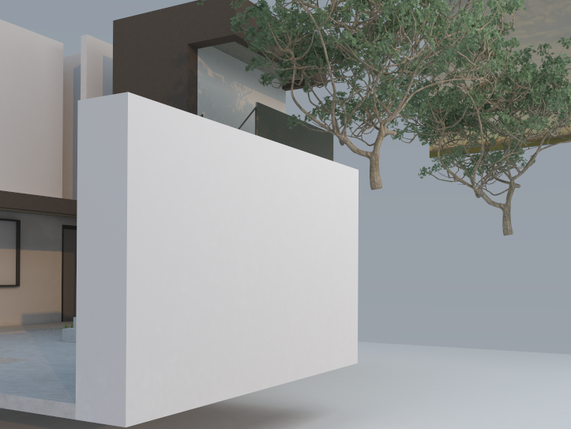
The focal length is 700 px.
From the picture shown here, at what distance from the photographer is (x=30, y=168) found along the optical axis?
13.7 meters

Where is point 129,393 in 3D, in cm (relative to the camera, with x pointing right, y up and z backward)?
(-110, -126, -480)

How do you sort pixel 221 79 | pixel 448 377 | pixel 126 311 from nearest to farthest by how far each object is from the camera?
pixel 126 311 → pixel 448 377 → pixel 221 79

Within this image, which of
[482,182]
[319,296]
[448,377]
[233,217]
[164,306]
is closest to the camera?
[164,306]

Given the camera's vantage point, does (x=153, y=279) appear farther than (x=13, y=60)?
No

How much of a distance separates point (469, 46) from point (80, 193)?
832 centimetres

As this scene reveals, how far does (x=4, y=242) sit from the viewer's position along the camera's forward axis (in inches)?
512

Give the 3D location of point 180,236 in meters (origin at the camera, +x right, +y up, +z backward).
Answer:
(-0.82, -0.17, -5.41)

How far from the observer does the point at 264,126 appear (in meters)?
12.5

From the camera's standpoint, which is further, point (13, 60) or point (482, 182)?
point (482, 182)

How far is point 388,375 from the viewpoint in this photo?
464 inches

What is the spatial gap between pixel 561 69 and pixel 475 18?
5164 mm

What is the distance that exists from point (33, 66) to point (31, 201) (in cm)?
392

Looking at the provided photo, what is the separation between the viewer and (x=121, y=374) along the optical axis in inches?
189

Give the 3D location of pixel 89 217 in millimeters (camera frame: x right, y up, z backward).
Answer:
(-1429, -22, -5043)

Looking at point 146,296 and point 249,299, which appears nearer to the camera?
point 146,296

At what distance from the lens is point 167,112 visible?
210 inches

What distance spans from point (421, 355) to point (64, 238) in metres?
7.96

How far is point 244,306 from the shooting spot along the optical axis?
6.20m

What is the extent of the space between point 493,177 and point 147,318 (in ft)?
45.2

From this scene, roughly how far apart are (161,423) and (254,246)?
9.08 feet

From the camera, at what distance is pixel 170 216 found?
5.32 metres

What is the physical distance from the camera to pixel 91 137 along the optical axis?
509 centimetres
